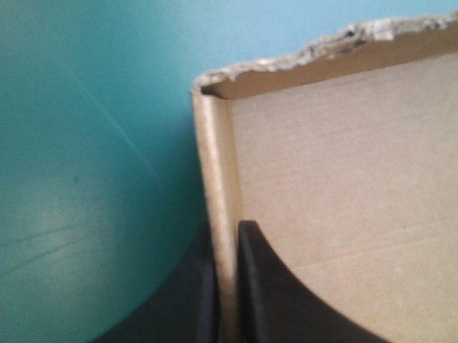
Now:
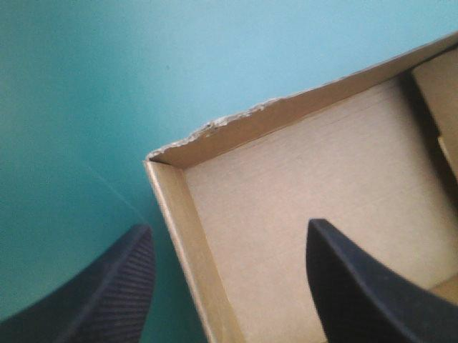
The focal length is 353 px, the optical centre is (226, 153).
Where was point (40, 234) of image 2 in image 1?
out of view
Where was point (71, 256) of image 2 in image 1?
[30, 203]
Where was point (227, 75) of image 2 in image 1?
out of view
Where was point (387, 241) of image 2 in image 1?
out of view
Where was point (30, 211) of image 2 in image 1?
out of view
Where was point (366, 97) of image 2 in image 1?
out of view
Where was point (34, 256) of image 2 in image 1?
out of view
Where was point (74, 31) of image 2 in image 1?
out of view
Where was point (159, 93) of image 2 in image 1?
out of view
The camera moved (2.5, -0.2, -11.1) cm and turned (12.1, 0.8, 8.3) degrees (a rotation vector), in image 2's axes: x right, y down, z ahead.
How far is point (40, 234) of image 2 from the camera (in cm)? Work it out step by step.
In image 1: out of view, so can't triangulate
Estimated depth: about 29.5 cm
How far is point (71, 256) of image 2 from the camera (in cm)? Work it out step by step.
In image 1: (30, 203)
Lens distortion: small
With the camera's turn undone = (30, 203) rotated by (-12.1, -0.8, -8.3) degrees = (26, 314)
Parallax in y = 314 - 256 = 58 px
Pixels from centre = 314 - 153 = 161 px
Depth = (focal length * move down - pixels from centre * move ahead) / parallax = (353 * (-0.2) - 161 * (-11.1)) / 58 = (-70.6 - (-1787.1)) / 58 = 1716.5 / 58 = 29.6 cm
